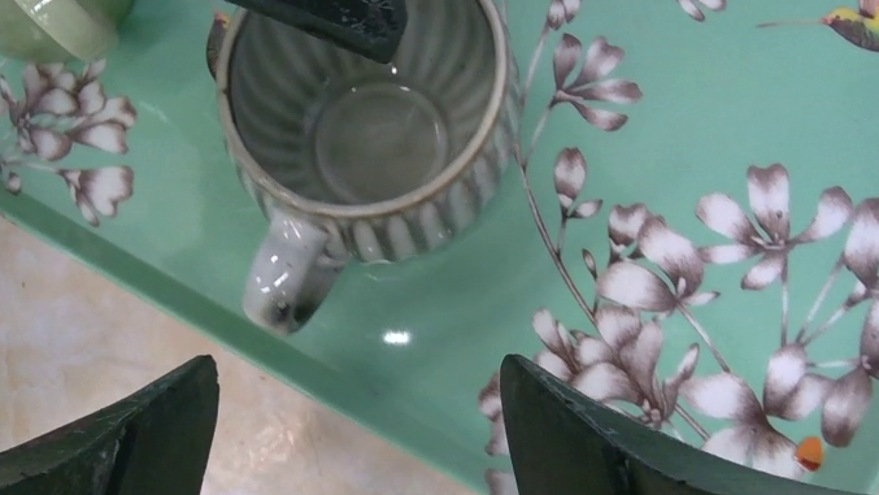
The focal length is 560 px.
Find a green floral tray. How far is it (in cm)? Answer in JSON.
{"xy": [696, 265], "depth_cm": 22.4}
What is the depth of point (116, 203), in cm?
24.5
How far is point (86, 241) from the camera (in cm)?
24.0
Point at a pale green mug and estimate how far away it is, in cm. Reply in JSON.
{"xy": [39, 17], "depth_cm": 17.4}
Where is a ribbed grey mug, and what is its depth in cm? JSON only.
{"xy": [371, 144], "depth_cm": 23.6}
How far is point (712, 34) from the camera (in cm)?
23.0
